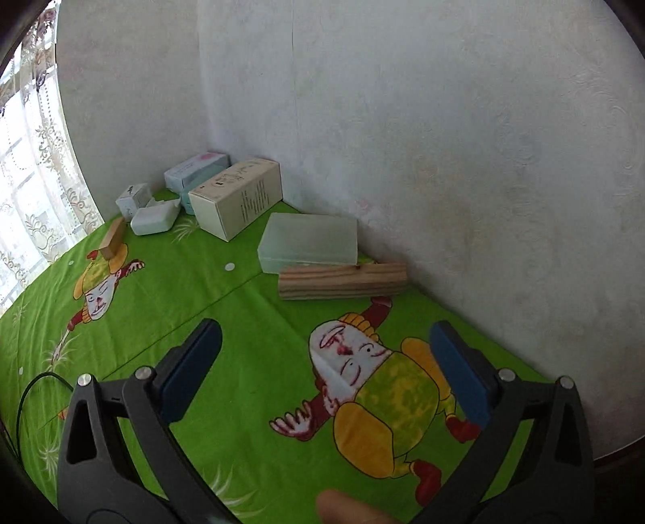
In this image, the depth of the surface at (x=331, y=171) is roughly 21.6 centimetres.
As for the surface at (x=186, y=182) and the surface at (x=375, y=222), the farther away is the surface at (x=186, y=182).
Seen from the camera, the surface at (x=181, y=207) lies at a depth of 28.8 centimetres.
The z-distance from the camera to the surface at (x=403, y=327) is 17.3 centimetres.
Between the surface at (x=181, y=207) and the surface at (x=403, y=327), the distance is 29.9 centimetres.
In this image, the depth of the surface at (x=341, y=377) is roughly 14.7 centimetres.
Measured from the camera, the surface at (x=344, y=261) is 19.4 centimetres away.
